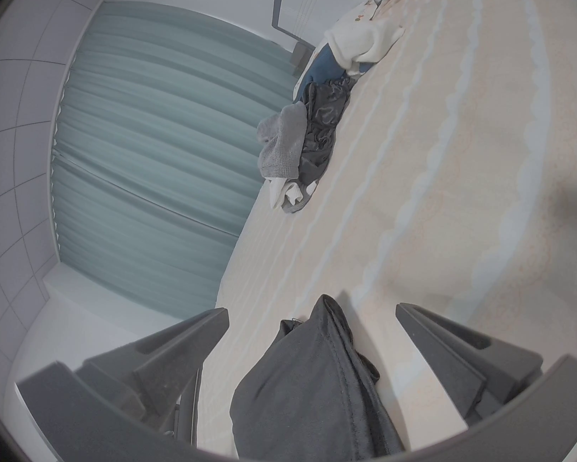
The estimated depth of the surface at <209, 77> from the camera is 1126 millimetres.
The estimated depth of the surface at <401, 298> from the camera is 110 millimetres.
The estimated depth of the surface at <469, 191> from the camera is 83 millimetres.
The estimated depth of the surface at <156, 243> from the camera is 1743 millimetres.
